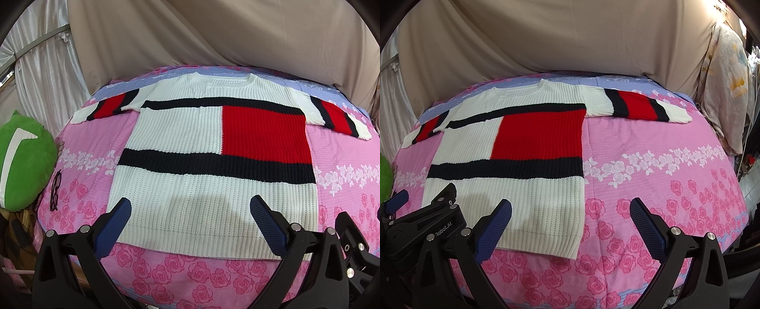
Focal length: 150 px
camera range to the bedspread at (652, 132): 359 millimetres.
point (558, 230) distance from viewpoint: 211 millimetres.
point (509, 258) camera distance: 185 millimetres.
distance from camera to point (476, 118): 384 millimetres.
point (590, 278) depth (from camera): 168 millimetres.
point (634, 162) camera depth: 299 millimetres.
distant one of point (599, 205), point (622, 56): Point (622, 56).
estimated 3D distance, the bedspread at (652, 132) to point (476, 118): 532 millimetres.
